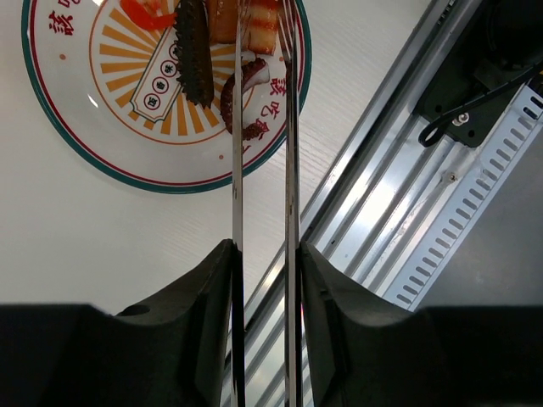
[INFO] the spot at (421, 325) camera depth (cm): 3.9
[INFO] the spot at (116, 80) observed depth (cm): 24.9
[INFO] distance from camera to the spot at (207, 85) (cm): 23.9
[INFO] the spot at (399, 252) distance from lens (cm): 31.9
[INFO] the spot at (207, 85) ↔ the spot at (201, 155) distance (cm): 5.5
